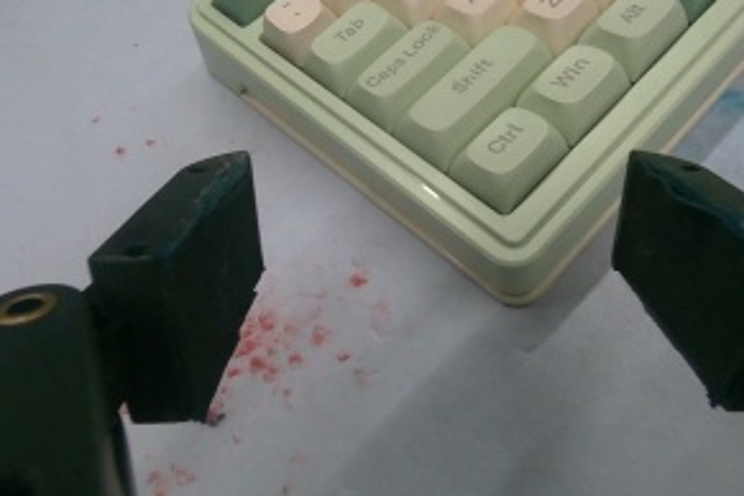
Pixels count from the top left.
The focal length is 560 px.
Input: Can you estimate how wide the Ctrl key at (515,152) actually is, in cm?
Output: approximately 2.2 centimetres
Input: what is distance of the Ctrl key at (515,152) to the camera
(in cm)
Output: approximately 12.2 centimetres
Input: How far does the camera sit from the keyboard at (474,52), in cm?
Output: approximately 13.9 centimetres
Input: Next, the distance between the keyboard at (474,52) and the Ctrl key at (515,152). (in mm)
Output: approximately 33 millimetres
